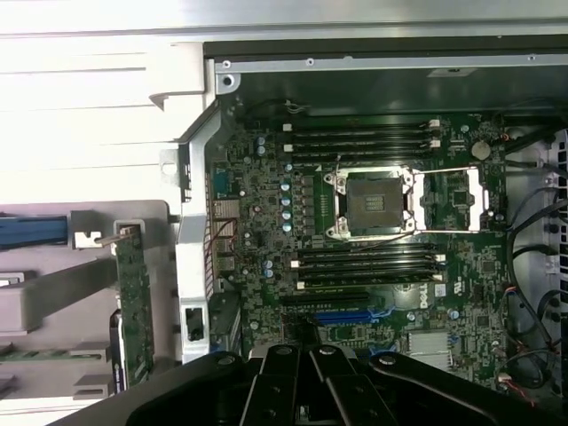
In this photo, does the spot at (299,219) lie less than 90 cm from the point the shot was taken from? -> yes
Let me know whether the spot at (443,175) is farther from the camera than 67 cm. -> no
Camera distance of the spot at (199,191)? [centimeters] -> ~22.2 cm
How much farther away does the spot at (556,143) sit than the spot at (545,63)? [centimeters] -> ~16.3 cm
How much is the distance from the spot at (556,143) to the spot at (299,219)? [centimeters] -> ~29.3 cm
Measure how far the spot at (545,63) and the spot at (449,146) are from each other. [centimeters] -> ~15.2 cm
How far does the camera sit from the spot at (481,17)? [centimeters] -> ~37.0 cm
